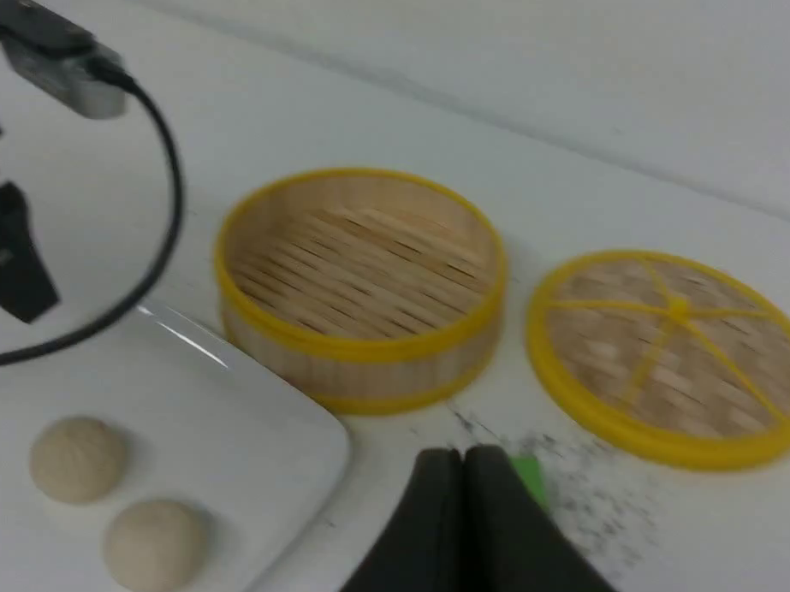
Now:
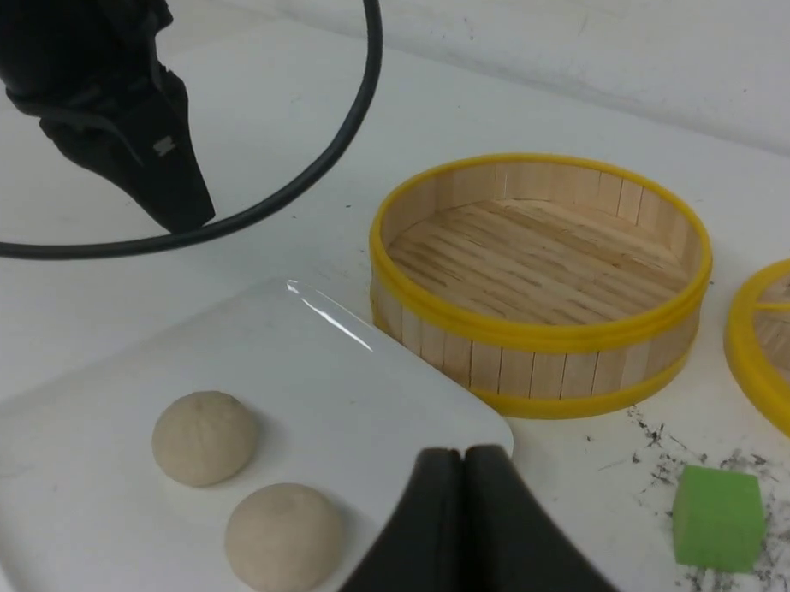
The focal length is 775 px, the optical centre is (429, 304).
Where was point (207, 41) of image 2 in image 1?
hidden
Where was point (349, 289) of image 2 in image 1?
[198, 300]
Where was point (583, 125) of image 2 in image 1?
[411, 123]
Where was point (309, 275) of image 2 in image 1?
[160, 288]
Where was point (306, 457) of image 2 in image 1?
[169, 467]
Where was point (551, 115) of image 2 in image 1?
[383, 113]
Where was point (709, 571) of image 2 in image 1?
hidden
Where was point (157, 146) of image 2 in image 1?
moved
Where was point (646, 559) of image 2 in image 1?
hidden
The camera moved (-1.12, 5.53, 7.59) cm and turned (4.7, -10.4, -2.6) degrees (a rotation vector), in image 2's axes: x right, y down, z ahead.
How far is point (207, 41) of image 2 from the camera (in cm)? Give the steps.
In image 1: hidden, so can't triangulate
Depth ≈ 102.7 cm
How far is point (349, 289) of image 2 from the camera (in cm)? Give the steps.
In image 1: (198, 300)
Lens distortion: small
Corrected for the turn = (198, 300) rotated by (-4.7, 10.4, 2.6) degrees = (343, 356)
Disparity in y = 356 - 289 = 67 px
Pixels from centre = 356 - 304 = 52 px
Depth = (focal length × move down - pixels from centre × move ahead) / disparity = (775 × 5.53 - 52 × 7.59) / 67 = (4285.75 - 394.68) / 67 = 3891.07 / 67 = 58.1 cm
